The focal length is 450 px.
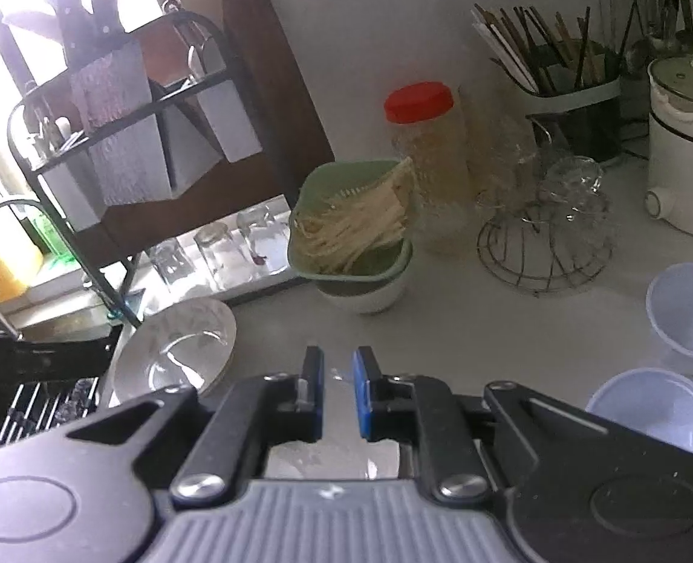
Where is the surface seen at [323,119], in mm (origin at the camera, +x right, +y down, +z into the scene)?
(-31, -227, 592)

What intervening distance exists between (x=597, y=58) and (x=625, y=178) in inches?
7.00

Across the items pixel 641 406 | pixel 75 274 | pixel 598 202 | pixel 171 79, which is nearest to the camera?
pixel 641 406

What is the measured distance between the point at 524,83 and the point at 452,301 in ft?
0.96

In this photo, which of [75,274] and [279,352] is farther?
[75,274]

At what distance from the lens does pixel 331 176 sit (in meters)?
0.48

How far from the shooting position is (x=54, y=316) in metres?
0.73

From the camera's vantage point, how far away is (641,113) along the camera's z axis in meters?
0.57

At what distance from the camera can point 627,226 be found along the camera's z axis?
475 mm

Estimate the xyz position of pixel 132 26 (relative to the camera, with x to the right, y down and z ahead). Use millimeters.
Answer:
(-217, -254, 356)

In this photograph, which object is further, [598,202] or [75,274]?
[75,274]

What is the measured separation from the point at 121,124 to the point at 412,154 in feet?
1.13

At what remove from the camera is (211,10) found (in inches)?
15.66

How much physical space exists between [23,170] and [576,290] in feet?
2.12

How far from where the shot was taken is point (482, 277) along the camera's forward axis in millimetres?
499

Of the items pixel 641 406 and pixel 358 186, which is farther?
pixel 358 186

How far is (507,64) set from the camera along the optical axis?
48.1cm

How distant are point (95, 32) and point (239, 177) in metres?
0.26

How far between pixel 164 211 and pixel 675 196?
654 mm

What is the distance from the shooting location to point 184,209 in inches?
22.17

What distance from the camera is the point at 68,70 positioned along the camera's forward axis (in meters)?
0.36

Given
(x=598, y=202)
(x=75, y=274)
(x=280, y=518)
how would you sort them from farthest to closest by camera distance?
(x=75, y=274) → (x=598, y=202) → (x=280, y=518)

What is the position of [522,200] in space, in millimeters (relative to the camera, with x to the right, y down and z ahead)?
(210, -94, 493)
